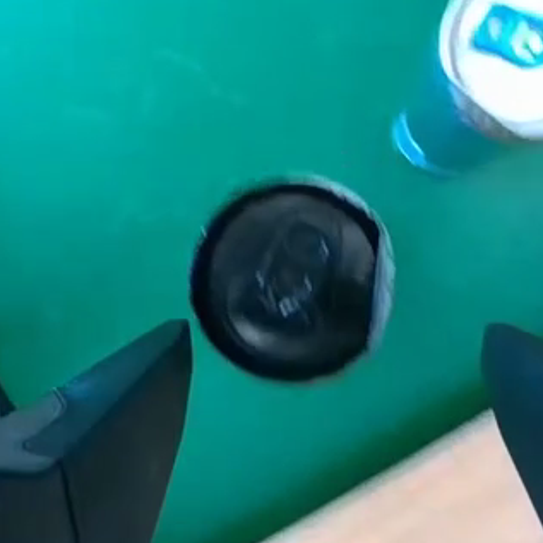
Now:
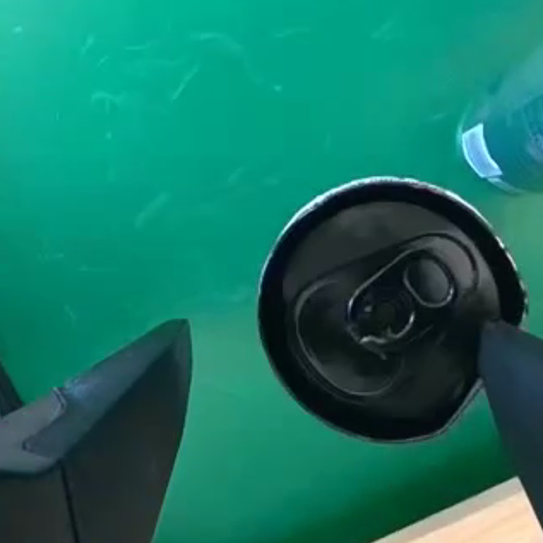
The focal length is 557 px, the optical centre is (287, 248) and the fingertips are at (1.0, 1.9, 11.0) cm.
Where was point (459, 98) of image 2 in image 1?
[391, 95]
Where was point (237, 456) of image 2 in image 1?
[213, 439]
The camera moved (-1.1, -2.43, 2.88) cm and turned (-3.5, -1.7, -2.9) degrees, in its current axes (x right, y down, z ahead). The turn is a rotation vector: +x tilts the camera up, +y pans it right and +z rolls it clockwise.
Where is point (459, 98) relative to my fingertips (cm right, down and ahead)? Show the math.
Match in image 1: (391, 95)
Lens distortion: small
With the camera's turn undone = (391, 95) rotated by (3.5, 1.7, 2.9) degrees = (419, 63)
Disparity in x = 419 - 459 = -40 px
Pixels from centre = 419 - 287 = 132 px
Depth = (focal length * move right - pixels from centre * move ahead) / disparity = (557 * (-1.1) - 132 * 2.88) / (-40) = (-612.7 - 380.16) / (-40) = -992.86 / (-40) = 24.8 cm
Right of the camera = (x - centre x) * depth / focal length = (459 - 287) * 24.8 / 557 = 7.7 cm
Down from the camera = (y - centre y) * depth / focal length = (98 - 248) * 24.8 / 557 = -6.7 cm
From the fingertips = (right, down, depth) - fingertips = (7.7, -6.7, 24.8) - (1.0, 1.9, 11.0) = (6.7, -8.6, 13.8) cm
Is that point where the fingertips would close? no
